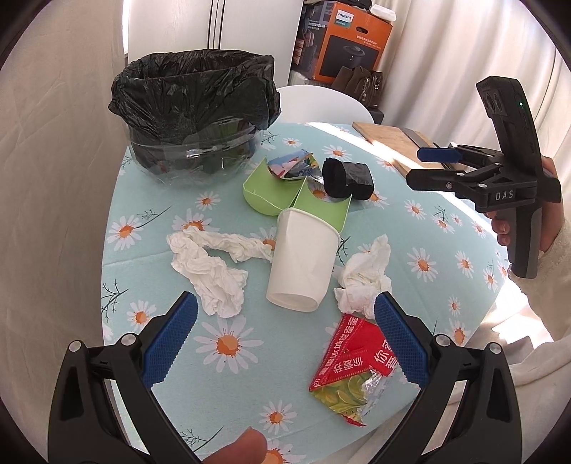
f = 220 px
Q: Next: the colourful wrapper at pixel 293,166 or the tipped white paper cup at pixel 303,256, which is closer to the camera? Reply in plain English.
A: The nearer to the camera, of the colourful wrapper at pixel 293,166 and the tipped white paper cup at pixel 303,256, is the tipped white paper cup.
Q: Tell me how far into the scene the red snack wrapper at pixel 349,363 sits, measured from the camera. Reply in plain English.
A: The depth of the red snack wrapper at pixel 349,363 is 189 mm.
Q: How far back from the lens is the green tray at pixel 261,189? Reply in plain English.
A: The green tray at pixel 261,189 lies at roughly 302 mm from the camera.
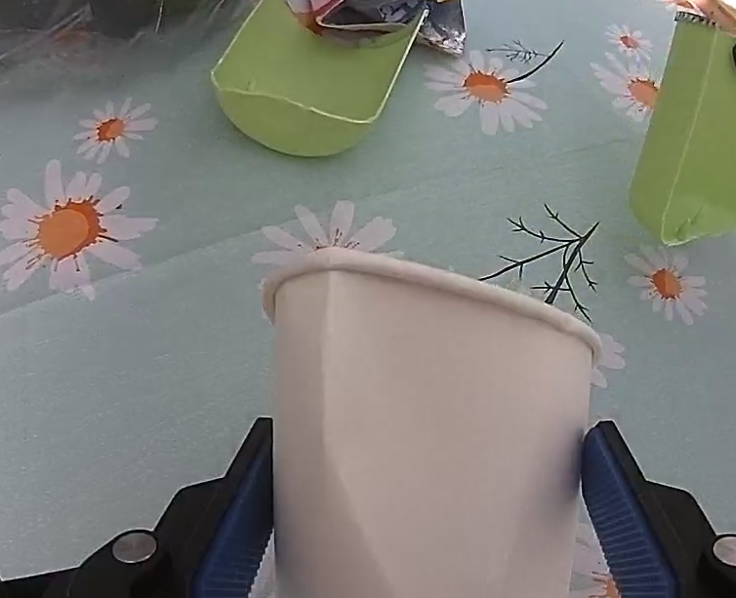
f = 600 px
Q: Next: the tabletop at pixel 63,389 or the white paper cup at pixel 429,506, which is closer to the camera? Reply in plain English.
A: The nearer to the camera, of the tabletop at pixel 63,389 and the white paper cup at pixel 429,506, is the white paper cup.
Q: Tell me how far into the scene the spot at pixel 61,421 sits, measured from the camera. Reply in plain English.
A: The depth of the spot at pixel 61,421 is 174 mm.
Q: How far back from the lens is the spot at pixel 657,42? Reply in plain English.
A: The spot at pixel 657,42 lies at roughly 337 mm from the camera.
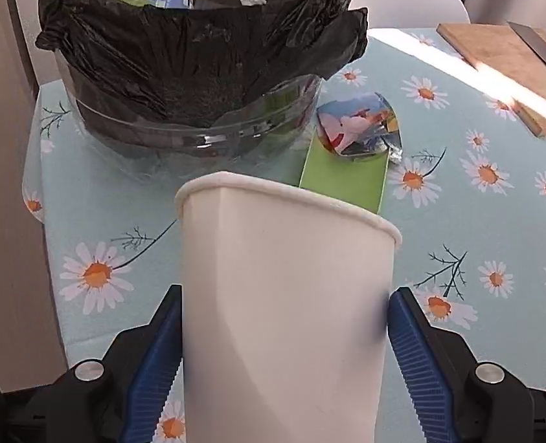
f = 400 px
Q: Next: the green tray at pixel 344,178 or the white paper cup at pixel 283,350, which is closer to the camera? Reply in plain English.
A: The nearer to the camera, of the green tray at pixel 344,178 and the white paper cup at pixel 283,350, is the white paper cup.
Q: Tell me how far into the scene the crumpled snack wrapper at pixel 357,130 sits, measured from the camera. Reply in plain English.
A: The depth of the crumpled snack wrapper at pixel 357,130 is 375 mm.
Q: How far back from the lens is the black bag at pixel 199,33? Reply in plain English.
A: The black bag at pixel 199,33 lies at roughly 194 mm from the camera.
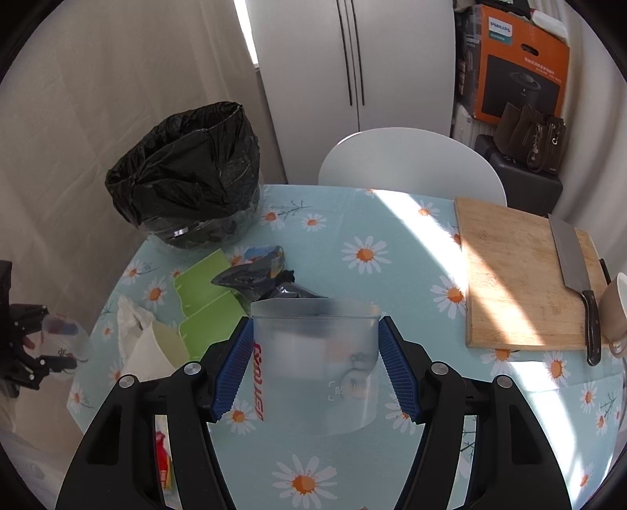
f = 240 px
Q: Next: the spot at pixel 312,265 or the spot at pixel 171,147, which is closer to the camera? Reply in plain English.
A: The nearer to the camera, of the spot at pixel 312,265 and the spot at pixel 171,147, is the spot at pixel 171,147.
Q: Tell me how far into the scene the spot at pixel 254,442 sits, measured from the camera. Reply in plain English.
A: The depth of the spot at pixel 254,442 is 194 mm.
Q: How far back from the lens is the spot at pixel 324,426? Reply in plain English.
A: The spot at pixel 324,426 lies at roughly 89 mm from the camera.
